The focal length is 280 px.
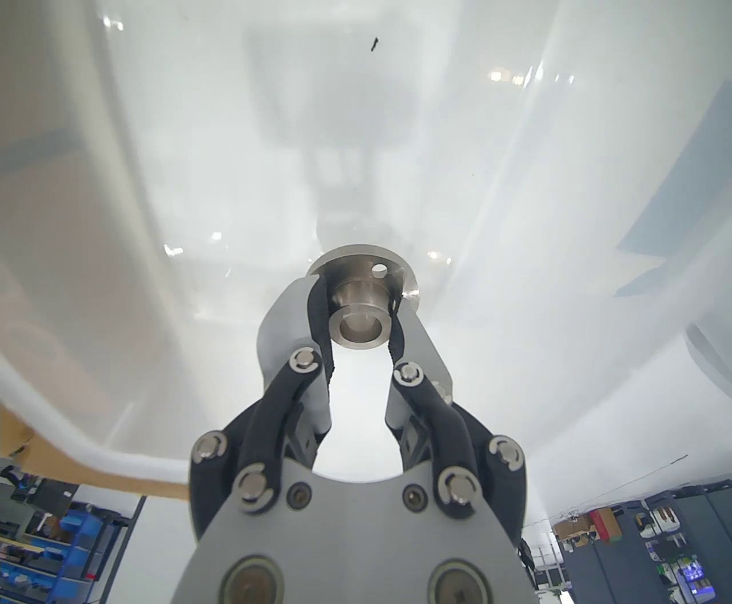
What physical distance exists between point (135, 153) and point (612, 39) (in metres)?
0.211

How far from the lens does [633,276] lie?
0.175 m

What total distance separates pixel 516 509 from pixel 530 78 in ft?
0.497

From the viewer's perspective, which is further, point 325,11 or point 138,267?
point 138,267

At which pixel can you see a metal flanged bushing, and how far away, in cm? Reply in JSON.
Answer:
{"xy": [361, 306], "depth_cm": 12.6}

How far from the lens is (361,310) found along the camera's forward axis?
0.416ft

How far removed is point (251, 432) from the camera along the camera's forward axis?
2.74 inches

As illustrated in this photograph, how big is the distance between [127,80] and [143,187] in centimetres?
4.6

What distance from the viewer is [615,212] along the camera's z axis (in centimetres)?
14.1

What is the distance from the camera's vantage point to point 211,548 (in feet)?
0.162

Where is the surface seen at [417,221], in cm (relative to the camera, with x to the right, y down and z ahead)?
(3.2, -4.5, 14.5)

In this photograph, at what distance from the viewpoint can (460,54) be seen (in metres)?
0.100

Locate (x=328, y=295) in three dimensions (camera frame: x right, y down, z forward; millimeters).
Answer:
(-13, -5, 129)

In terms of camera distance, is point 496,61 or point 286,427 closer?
point 286,427

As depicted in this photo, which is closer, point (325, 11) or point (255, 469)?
point (255, 469)

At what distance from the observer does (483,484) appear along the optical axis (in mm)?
69

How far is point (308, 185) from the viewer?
13.2cm

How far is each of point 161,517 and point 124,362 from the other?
2.370 ft
